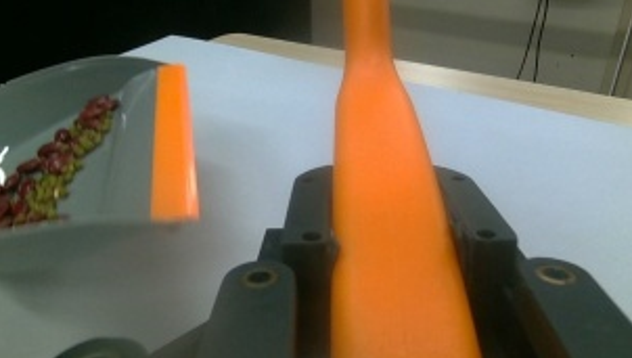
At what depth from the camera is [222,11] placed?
3.641 feet

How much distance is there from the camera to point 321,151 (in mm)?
321

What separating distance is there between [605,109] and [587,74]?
1.049 meters

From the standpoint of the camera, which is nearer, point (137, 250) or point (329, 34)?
point (137, 250)

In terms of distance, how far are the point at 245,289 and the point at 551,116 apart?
336mm

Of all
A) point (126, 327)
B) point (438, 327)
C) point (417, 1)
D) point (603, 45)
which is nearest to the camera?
point (438, 327)

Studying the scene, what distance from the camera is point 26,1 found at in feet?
2.467

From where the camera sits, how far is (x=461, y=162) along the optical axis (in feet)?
0.970

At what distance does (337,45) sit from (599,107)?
1316 mm

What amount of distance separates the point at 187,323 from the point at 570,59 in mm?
1377

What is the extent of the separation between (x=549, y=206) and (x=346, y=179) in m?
0.199

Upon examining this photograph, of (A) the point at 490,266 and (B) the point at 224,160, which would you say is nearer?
(A) the point at 490,266

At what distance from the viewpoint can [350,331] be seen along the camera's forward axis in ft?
0.236

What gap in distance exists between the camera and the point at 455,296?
0.074 m

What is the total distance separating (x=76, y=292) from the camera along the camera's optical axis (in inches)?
8.96

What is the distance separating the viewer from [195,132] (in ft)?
1.187

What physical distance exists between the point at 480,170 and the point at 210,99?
247 millimetres

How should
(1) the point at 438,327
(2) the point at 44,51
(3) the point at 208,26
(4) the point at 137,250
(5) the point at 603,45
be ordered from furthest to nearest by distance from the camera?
(5) the point at 603,45
(3) the point at 208,26
(2) the point at 44,51
(4) the point at 137,250
(1) the point at 438,327

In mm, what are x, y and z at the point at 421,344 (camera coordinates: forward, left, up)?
(68, -16, -25)

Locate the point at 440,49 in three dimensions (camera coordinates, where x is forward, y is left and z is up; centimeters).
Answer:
(144.3, -40.3, 41.8)

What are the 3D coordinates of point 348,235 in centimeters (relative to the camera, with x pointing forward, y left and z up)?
(8.6, -0.6, -1.1)

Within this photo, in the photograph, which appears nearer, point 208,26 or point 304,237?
point 304,237

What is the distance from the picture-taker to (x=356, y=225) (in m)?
0.087
